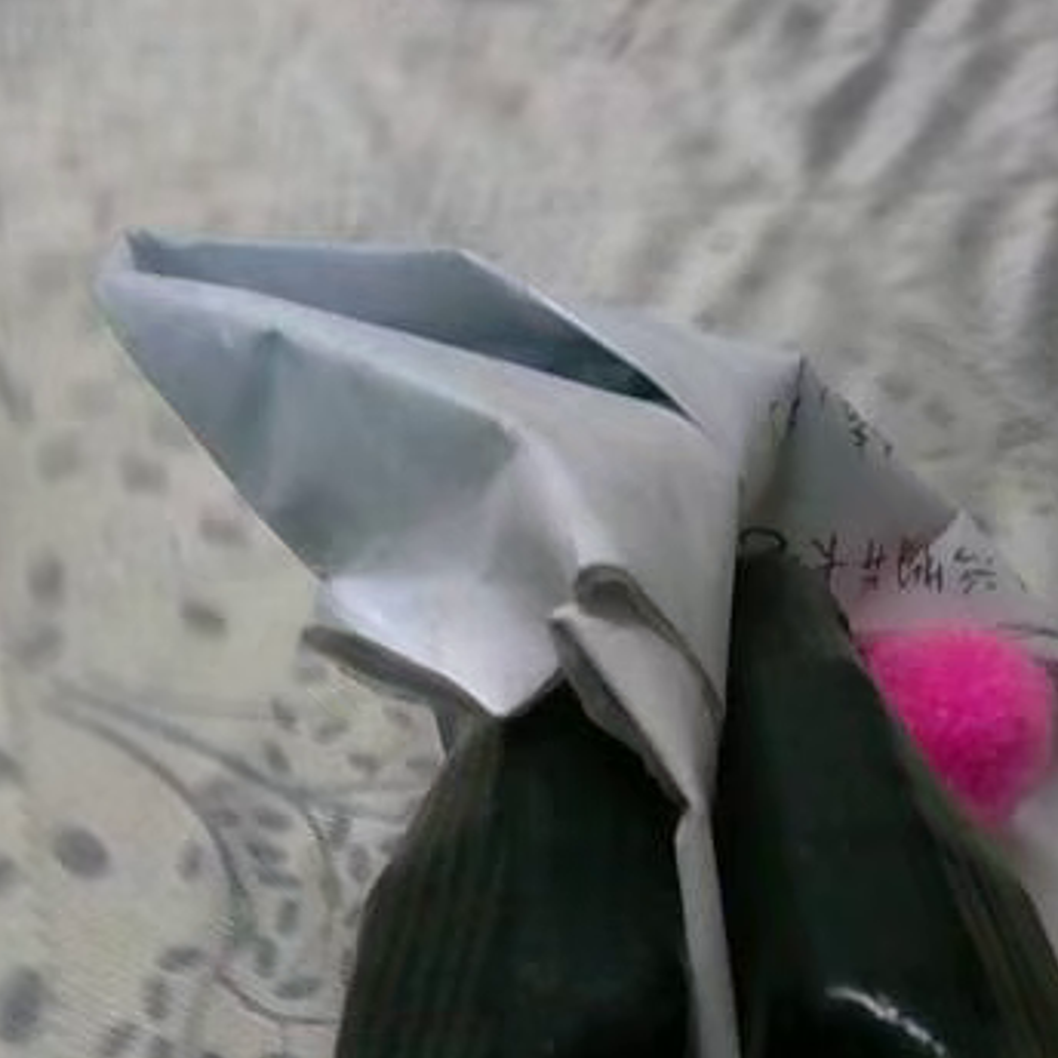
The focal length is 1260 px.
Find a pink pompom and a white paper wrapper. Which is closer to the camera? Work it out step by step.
Pink pompom: pixel (967, 690), depth ≈ 11.1 cm
White paper wrapper: pixel (524, 490), depth ≈ 7.2 cm
Depths: 7.2 < 11.1
Answer: white paper wrapper
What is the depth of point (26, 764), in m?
0.165
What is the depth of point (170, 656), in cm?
18.1
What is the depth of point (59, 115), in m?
0.301
